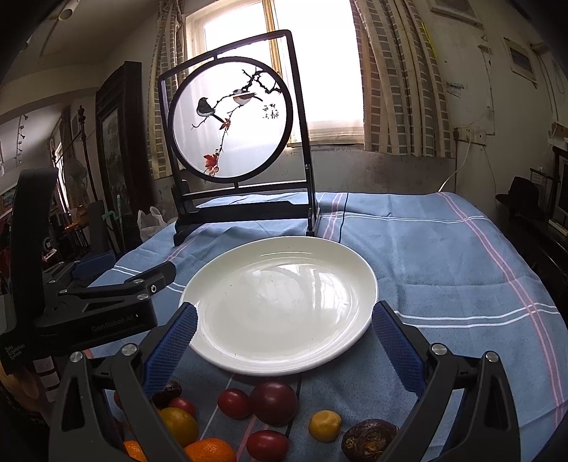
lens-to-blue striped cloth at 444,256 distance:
12.1 in
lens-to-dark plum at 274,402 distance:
5.3 in
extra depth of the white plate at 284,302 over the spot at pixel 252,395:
5.3 in
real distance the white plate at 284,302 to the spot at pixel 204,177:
14.0 in
